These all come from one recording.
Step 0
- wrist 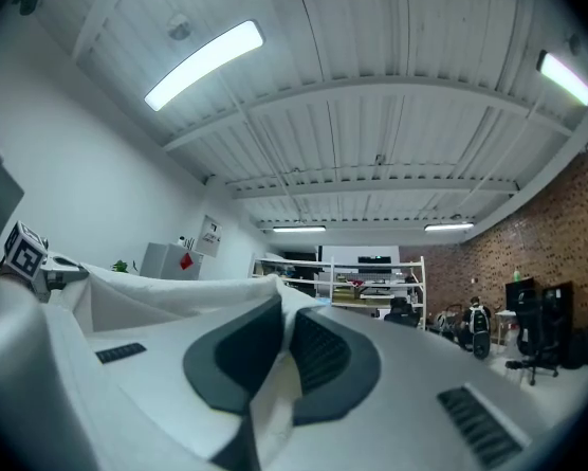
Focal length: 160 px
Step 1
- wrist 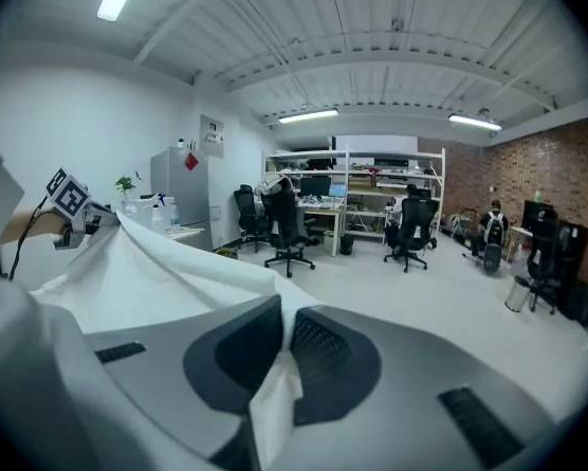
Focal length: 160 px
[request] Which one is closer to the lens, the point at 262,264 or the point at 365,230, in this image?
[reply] The point at 262,264.
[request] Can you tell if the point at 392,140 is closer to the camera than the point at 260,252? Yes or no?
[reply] No.
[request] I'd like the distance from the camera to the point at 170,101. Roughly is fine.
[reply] 1.3 meters.
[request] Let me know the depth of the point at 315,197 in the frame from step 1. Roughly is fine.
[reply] 2.9 meters.
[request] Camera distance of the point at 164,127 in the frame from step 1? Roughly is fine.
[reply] 1.3 meters.
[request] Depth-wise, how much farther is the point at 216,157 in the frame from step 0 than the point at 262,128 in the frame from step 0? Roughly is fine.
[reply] 0.5 meters.
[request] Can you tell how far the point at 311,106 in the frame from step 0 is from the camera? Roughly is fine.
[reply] 1.2 meters.
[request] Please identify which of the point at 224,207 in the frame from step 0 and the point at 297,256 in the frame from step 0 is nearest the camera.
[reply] The point at 224,207 in the frame from step 0.
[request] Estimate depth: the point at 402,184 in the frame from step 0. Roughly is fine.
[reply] 2.0 meters.
